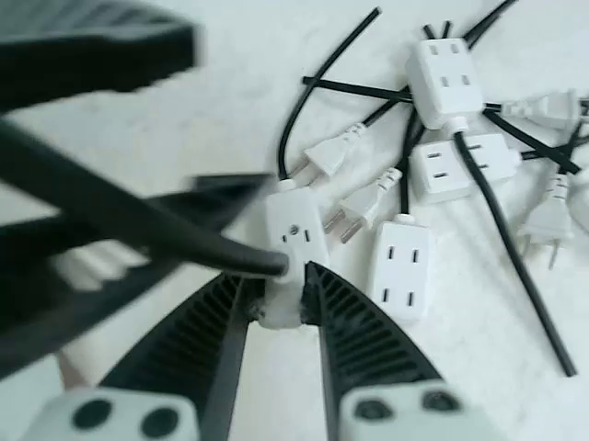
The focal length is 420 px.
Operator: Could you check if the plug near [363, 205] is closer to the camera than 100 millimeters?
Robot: No
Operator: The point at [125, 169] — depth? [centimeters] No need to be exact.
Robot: It's 28 centimeters away.
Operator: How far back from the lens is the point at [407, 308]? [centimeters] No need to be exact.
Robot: The depth is 20 centimeters.
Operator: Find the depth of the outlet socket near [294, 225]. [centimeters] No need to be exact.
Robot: The outlet socket near [294, 225] sits about 24 centimeters away.
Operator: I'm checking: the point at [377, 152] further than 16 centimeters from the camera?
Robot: Yes
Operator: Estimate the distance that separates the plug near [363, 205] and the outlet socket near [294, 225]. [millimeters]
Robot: About 41 millimeters.
